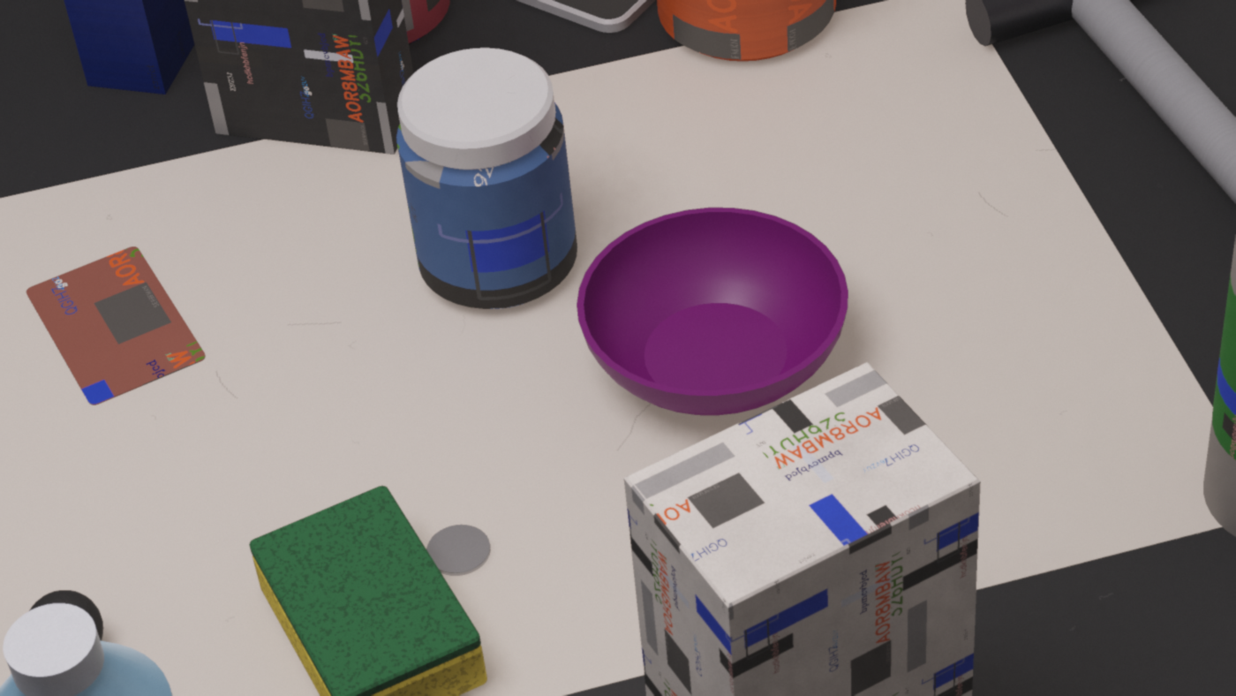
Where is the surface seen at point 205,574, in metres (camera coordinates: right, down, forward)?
(-0.164, 0.090, 1.026)

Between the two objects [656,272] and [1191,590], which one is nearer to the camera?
[1191,590]

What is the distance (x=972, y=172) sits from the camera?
1163mm

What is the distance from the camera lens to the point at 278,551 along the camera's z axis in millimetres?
993

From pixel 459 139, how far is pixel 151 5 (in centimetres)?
23.6

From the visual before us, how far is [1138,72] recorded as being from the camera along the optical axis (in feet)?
3.858

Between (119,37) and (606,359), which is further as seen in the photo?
(119,37)

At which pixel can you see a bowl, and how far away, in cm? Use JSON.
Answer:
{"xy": [712, 309], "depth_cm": 110.7}

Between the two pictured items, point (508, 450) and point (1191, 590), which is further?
point (508, 450)

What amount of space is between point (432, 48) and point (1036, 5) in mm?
292

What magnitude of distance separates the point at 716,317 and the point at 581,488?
0.108 meters

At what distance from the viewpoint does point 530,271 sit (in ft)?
3.623

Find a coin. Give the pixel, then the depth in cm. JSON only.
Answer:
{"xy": [459, 549], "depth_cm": 102.3}

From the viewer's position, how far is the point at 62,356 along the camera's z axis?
112.0 centimetres

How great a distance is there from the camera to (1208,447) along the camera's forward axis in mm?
1006

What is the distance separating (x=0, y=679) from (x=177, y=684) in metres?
0.070

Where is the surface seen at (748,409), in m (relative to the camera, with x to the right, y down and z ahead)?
(0.053, 0.025, 1.044)

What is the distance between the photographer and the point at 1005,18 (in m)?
1.210

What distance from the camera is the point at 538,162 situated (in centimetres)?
107.1
